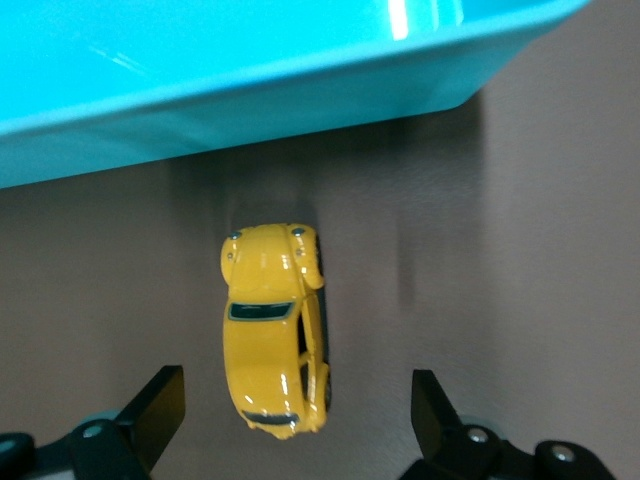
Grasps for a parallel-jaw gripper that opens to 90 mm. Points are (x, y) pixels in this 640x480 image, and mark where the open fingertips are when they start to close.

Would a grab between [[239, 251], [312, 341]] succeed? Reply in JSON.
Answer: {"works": false, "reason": "too_narrow"}

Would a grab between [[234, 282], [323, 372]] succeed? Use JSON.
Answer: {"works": false, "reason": "too_narrow"}

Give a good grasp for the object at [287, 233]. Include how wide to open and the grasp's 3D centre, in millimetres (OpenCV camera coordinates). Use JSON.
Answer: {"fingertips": [[220, 332], [340, 320]], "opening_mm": 63, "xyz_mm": [-22, 41, 193]}

